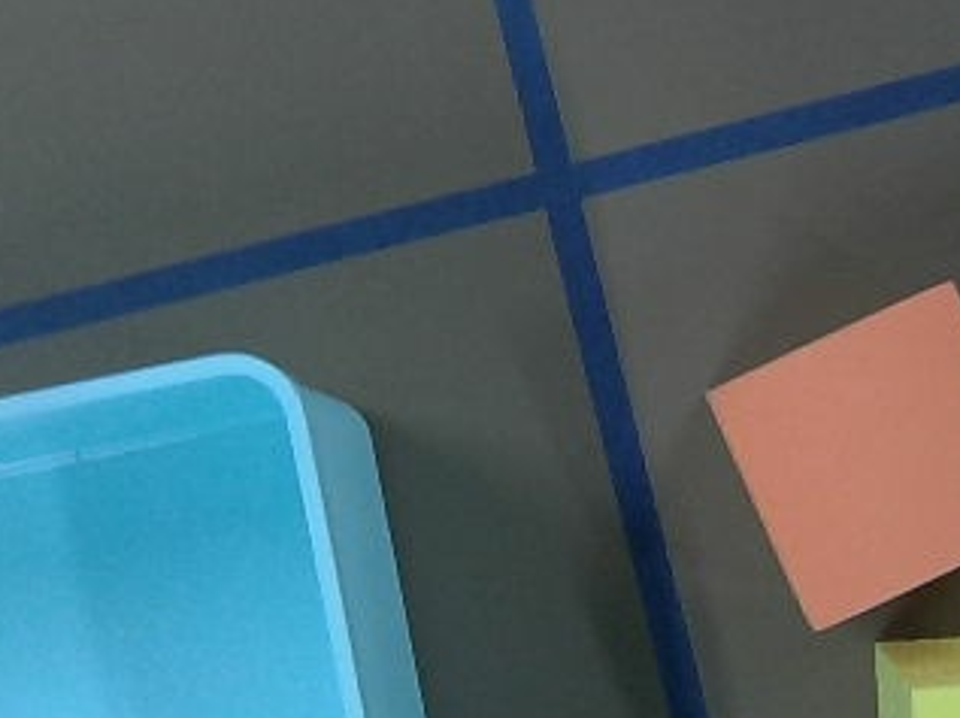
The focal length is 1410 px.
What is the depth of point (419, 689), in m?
0.39
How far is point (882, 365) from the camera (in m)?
0.33
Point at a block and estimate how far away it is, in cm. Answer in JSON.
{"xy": [876, 440], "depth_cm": 32.8}
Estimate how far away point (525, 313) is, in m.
0.39
